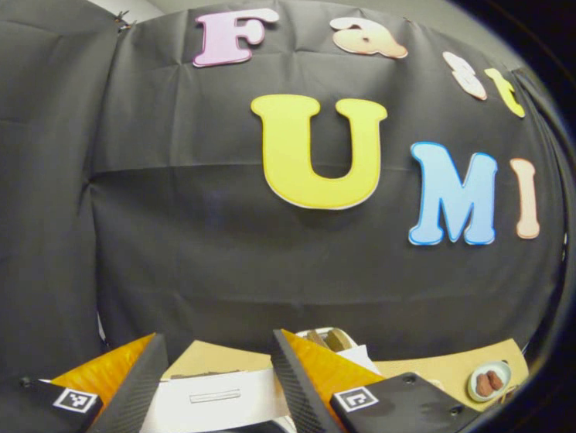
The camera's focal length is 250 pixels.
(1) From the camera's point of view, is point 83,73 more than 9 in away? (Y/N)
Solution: Y
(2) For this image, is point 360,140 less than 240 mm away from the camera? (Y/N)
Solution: N
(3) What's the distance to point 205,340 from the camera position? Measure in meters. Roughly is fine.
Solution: 0.62 m
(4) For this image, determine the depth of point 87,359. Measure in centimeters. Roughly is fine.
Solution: 45 cm
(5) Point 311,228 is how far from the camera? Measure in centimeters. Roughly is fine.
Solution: 62 cm
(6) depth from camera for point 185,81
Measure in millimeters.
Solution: 618 mm
